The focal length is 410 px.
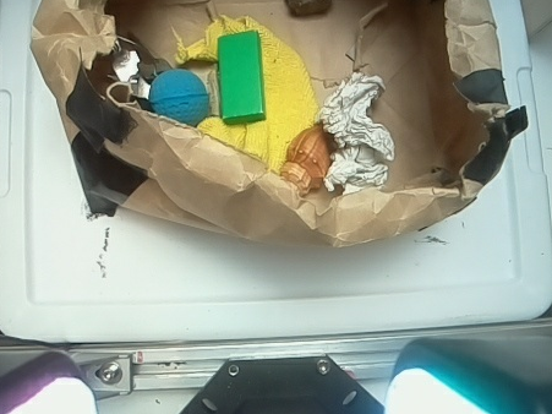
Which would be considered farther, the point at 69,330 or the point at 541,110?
the point at 541,110

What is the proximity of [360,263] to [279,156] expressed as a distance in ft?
0.311

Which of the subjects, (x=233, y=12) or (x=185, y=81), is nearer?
(x=185, y=81)

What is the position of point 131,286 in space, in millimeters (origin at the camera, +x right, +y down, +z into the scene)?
(-102, 56, 276)

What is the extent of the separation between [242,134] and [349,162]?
7.6 cm

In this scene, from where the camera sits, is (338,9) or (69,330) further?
(338,9)

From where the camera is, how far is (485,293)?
296 millimetres

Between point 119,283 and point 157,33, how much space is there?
0.626ft

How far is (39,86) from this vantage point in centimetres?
29.0

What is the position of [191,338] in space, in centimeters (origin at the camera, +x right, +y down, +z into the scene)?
(-5.8, 9.2, 27.4)

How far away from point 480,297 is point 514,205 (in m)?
0.073

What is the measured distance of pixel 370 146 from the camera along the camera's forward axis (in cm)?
27.2

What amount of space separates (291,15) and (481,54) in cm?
15.5

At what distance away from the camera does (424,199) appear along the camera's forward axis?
20.4 cm

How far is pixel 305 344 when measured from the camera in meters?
0.280

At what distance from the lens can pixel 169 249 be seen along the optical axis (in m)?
0.281

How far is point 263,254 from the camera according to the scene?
286mm

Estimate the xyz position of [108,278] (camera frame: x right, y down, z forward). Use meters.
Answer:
(-0.119, 0.051, 0.275)

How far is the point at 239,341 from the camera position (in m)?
0.277

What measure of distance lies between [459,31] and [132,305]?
259 mm

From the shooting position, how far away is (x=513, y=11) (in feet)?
1.081
